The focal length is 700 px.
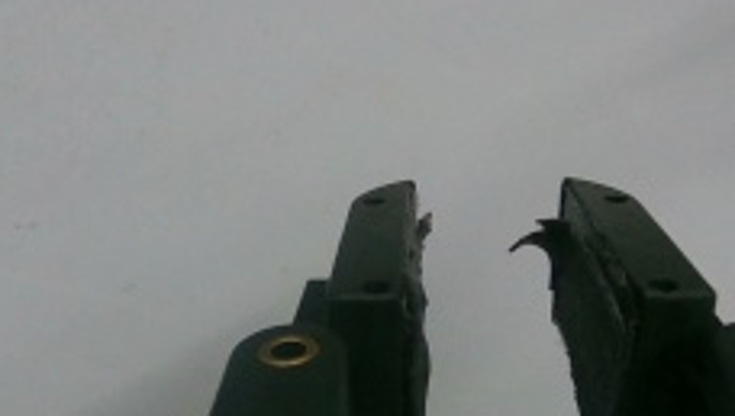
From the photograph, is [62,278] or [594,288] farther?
[62,278]

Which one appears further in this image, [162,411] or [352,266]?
[162,411]

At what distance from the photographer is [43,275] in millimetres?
175

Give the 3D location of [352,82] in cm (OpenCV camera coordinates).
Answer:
(-0.4, -3.8, 21.8)

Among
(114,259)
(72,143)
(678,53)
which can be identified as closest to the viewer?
(114,259)

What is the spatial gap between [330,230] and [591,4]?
5.28 inches

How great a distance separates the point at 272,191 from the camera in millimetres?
192

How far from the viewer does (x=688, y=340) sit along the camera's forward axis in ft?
0.240

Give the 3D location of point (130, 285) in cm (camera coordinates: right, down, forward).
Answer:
(-5.6, 1.9, 17.4)

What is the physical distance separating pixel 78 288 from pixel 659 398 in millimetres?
141

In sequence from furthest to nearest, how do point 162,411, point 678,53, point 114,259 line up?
point 678,53 → point 114,259 → point 162,411

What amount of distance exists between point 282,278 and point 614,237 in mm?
105

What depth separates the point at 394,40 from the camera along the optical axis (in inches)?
9.08

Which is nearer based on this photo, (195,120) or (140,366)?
(140,366)

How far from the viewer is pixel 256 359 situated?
0.244 feet

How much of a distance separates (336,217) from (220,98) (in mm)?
54

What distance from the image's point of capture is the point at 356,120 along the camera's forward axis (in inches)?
8.23

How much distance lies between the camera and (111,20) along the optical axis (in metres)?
0.229

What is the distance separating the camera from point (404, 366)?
8.0 centimetres

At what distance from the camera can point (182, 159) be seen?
198 mm

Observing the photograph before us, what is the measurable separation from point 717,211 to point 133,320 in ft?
0.527

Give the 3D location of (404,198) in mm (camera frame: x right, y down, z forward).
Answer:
(6, -1, 106)

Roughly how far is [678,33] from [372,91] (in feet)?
0.373
